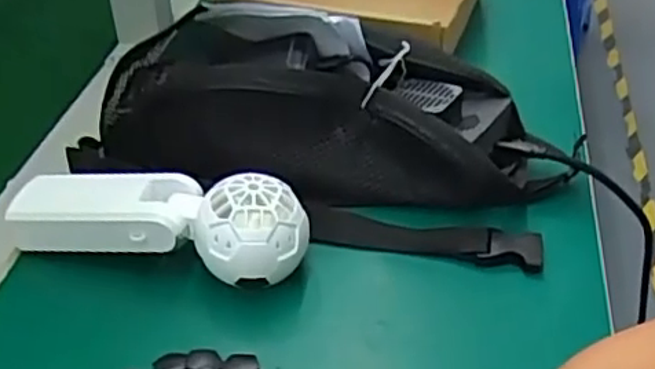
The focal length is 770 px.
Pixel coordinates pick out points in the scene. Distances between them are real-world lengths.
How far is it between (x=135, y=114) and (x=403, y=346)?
22.7 cm

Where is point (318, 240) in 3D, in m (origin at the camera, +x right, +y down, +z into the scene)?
(-0.005, 0.035, 0.471)

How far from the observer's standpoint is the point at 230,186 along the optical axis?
0.421m

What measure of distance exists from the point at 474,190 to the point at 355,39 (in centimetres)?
12.4

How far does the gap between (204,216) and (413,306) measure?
0.418 feet

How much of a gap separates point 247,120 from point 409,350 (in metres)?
0.178

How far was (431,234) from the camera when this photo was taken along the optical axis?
47.3 cm

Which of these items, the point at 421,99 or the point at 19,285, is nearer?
the point at 19,285

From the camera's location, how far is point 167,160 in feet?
1.631

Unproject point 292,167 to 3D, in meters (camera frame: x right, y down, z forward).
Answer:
(-0.022, -0.010, 0.493)

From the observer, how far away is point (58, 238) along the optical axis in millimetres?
447

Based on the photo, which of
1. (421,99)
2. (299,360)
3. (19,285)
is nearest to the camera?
(299,360)

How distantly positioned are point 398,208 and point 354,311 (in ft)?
0.299

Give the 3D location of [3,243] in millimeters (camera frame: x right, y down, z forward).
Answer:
(-189, 35, 457)

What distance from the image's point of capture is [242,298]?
16.99 inches

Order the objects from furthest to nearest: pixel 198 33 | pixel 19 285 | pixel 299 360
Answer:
pixel 198 33, pixel 19 285, pixel 299 360

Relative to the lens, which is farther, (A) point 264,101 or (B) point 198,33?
(B) point 198,33

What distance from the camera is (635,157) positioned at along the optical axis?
6.046 ft

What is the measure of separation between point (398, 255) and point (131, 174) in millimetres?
164

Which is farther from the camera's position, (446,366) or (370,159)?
(370,159)

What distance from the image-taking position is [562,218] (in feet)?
1.587

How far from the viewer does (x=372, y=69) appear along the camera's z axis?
0.516 meters

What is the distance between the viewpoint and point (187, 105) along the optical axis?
0.486m
